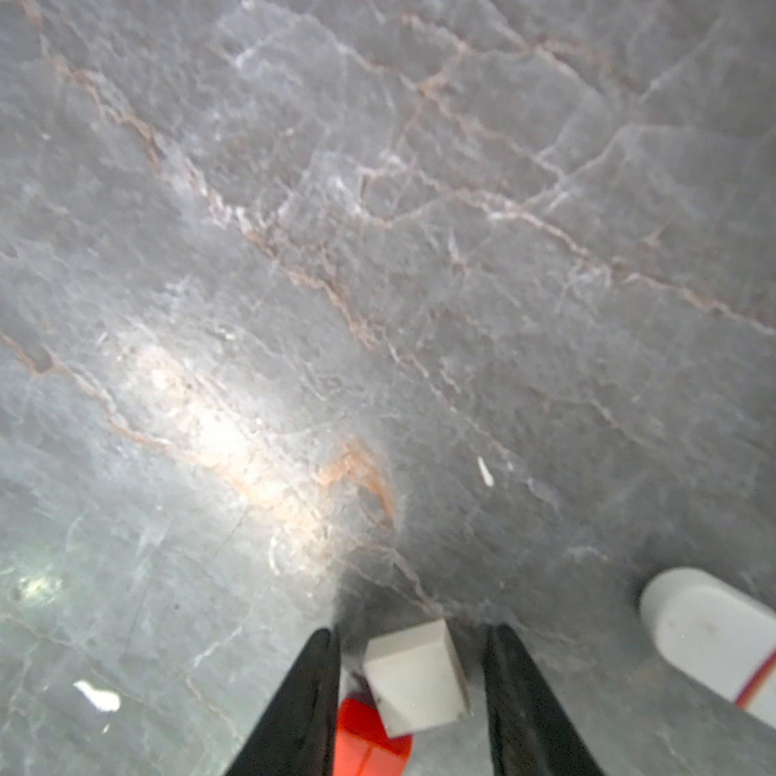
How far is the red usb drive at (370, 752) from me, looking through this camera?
0.096 metres
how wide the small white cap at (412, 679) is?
0.019 metres
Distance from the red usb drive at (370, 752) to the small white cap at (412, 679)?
0.020 metres
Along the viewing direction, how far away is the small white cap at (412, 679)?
0.092 metres
